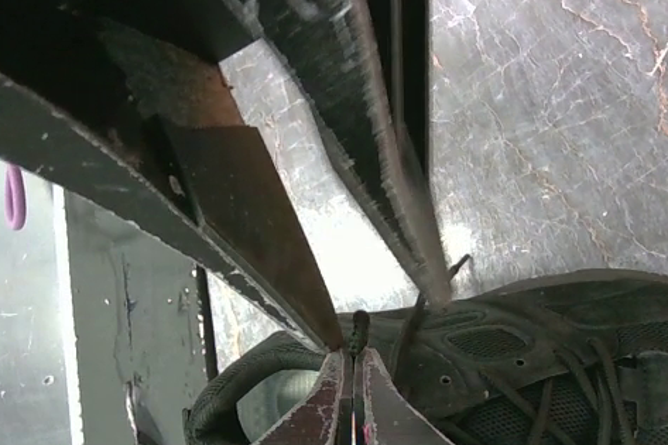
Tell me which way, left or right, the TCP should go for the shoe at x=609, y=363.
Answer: right
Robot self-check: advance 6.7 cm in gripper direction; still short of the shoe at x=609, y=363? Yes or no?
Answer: no
